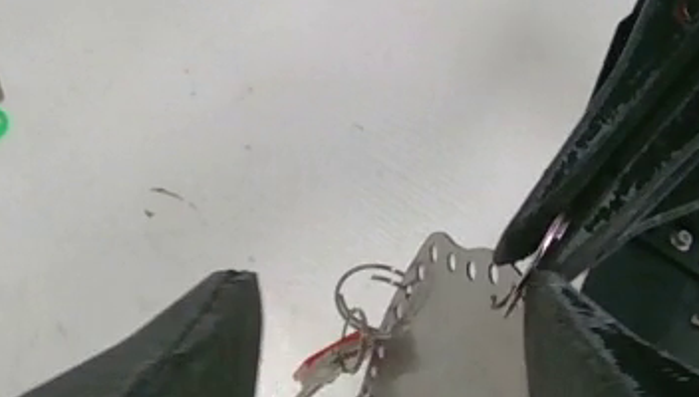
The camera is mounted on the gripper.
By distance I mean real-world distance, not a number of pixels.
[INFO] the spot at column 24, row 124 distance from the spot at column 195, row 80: 100 mm
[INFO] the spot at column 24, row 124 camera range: 482 mm
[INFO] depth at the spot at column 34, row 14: 519 mm
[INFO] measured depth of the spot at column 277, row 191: 499 mm
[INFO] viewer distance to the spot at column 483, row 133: 558 mm
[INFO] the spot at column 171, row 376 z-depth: 97 mm
